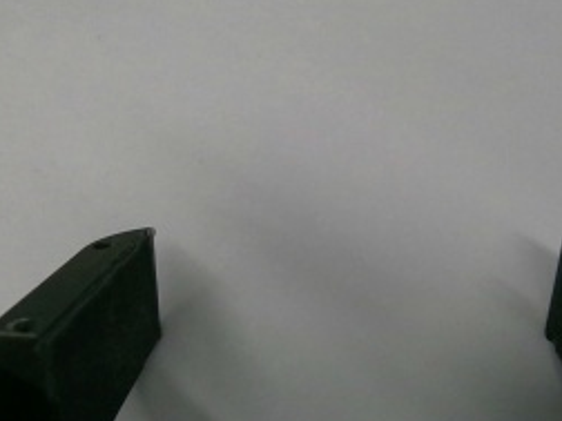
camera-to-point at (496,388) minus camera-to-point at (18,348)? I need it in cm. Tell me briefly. Just about 3.7 cm.
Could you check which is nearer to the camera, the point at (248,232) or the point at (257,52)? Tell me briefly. Closer: the point at (248,232)
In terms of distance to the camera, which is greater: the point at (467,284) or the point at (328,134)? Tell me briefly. The point at (328,134) is farther.
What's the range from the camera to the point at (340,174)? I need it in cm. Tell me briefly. That's 12.0 cm.
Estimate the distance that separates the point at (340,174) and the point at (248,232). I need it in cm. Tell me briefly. Roughly 2.7 cm.
